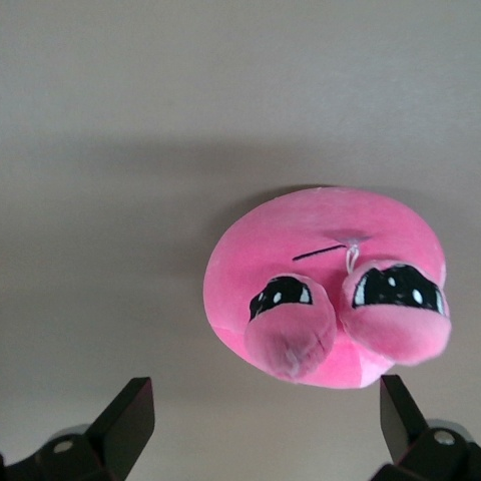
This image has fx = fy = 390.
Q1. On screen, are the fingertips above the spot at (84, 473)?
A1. Yes

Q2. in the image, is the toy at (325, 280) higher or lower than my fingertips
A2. Higher

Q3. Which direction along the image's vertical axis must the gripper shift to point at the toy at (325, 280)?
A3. Up

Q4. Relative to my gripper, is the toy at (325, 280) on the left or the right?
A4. Right

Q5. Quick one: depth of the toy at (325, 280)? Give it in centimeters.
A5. 22.2 cm

